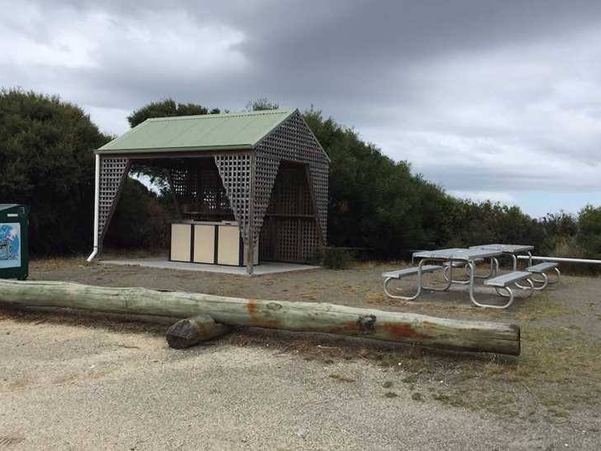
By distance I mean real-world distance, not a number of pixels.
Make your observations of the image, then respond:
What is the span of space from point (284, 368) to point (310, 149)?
32.5 feet

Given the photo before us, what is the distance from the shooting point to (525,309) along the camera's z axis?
26.7 feet

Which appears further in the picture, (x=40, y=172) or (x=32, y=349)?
(x=40, y=172)

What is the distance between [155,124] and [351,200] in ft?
19.7

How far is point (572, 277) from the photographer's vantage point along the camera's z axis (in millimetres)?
13177

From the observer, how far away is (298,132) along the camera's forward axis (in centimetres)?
1395

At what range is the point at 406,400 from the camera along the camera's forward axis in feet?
14.2

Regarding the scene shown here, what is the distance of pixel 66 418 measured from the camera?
4020 millimetres

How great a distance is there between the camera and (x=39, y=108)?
1570 cm

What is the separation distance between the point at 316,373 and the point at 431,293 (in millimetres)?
5095

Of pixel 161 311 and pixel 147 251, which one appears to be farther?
pixel 147 251

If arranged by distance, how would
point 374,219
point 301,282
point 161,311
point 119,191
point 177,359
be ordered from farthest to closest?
point 374,219 > point 119,191 > point 301,282 > point 161,311 > point 177,359

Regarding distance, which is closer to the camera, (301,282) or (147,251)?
(301,282)

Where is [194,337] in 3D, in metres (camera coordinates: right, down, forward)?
(-1.05, 1.11, 5.87)

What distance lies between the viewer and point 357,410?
412cm

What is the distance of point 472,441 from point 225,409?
1.65 m

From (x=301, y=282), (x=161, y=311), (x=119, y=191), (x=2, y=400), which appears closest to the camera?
(x=2, y=400)

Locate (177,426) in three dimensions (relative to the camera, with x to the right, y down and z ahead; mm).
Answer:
(-797, 1299, 3834)

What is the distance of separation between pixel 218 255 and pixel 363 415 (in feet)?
33.7

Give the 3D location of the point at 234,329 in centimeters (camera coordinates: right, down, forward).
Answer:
(-72, 113, 646)

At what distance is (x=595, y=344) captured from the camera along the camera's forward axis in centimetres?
593

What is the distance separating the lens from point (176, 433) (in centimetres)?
372

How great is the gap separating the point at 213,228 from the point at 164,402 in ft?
32.7
